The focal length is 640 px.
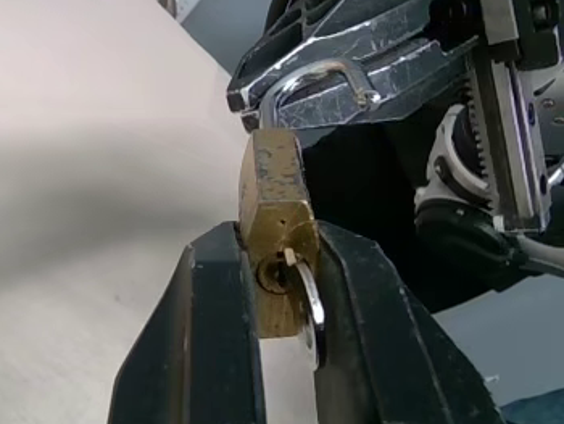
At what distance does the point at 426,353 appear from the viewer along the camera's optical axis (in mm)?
70

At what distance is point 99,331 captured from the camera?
0.900ft

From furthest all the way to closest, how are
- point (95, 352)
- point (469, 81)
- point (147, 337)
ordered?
point (95, 352) > point (469, 81) > point (147, 337)

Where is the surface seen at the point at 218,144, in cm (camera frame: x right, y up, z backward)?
(-5.3, 5.6, -52.3)

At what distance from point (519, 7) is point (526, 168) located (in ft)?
0.131

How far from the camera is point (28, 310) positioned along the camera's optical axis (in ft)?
0.818

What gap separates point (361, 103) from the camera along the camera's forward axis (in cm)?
13.7

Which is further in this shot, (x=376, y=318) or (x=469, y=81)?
(x=469, y=81)

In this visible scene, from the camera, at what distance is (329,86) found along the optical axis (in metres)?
0.132

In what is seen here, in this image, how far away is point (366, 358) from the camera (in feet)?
0.223

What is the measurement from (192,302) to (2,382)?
177 mm

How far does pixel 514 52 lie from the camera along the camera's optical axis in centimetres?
14.6

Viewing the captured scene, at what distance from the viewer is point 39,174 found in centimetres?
31.2

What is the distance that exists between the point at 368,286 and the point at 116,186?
0.994ft

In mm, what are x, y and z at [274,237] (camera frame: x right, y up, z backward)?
(-1, -4, -93)

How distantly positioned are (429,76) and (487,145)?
0.084 ft

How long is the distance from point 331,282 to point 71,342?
7.99 inches

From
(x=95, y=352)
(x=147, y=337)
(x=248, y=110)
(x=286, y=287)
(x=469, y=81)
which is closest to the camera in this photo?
(x=147, y=337)

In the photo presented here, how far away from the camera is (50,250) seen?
11.11 inches

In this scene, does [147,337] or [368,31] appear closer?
[147,337]

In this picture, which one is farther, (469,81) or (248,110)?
(469,81)

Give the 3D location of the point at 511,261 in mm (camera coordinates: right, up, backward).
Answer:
(132, -29, -383)

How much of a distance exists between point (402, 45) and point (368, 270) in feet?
0.248
